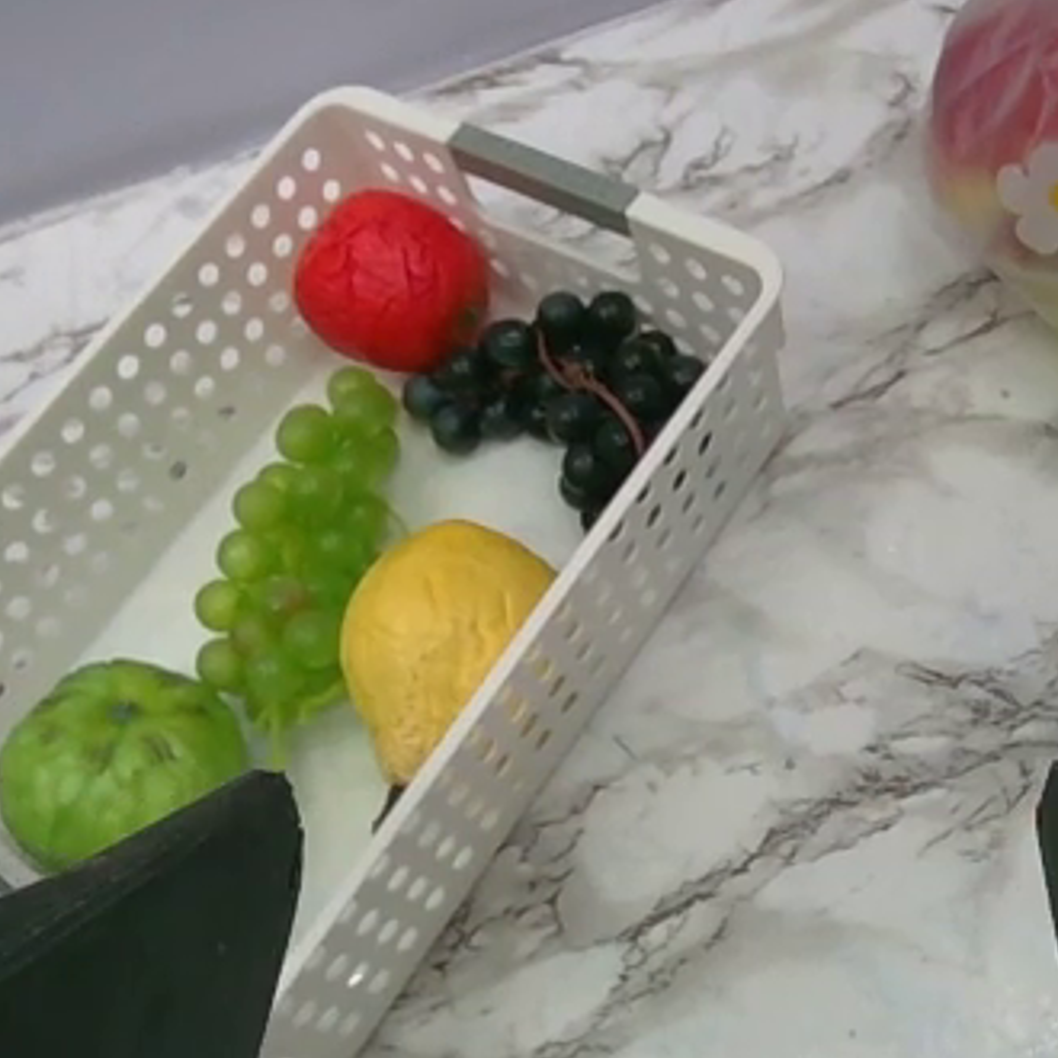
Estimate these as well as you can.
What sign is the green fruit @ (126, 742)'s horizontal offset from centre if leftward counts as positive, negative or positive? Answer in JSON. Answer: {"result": "positive"}
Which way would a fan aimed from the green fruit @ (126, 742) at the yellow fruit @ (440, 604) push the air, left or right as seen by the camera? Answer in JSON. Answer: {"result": "right"}
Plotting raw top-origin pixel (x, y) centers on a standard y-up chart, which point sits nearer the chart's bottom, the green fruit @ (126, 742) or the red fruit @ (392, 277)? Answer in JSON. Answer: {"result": "the red fruit"}
